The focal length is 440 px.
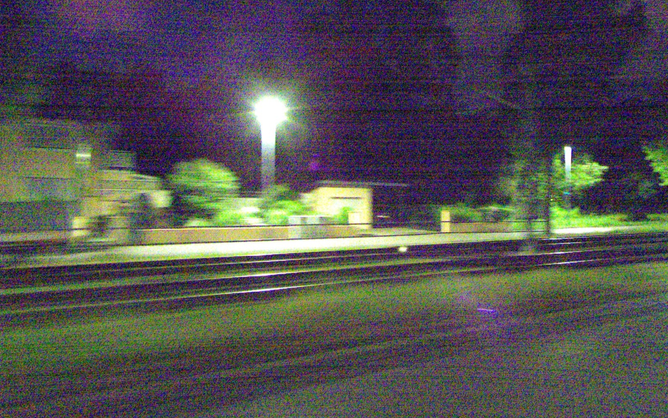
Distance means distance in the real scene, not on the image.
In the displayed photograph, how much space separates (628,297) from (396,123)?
34.3 metres

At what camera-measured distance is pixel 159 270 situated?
9602 mm

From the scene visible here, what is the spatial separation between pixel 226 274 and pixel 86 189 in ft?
66.4

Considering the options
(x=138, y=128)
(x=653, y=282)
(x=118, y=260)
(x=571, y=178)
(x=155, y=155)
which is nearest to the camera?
(x=653, y=282)

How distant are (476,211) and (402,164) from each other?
884 centimetres

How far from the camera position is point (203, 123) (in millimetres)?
44755

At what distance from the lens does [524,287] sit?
6.46 metres

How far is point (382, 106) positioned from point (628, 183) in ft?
82.4

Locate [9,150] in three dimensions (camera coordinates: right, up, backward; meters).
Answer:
(-16.54, 2.88, -23.73)

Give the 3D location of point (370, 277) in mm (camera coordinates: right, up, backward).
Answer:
(672, -1189, -8017)

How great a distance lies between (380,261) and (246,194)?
20.8 metres

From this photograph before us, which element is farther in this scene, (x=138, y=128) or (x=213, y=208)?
(x=138, y=128)

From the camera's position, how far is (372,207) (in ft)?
102

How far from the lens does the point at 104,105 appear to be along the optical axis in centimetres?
2547

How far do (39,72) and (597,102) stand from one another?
21.4m

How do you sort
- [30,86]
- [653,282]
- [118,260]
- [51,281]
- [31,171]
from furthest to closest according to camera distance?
[31,171]
[30,86]
[118,260]
[51,281]
[653,282]

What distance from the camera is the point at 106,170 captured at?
25763 mm

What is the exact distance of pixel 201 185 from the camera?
871 inches

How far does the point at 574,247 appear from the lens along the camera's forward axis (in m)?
14.7

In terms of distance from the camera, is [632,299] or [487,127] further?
[487,127]

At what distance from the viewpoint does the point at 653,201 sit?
4720 cm

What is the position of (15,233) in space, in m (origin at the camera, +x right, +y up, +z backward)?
(-8.16, -0.61, -11.97)

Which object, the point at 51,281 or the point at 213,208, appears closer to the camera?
the point at 51,281
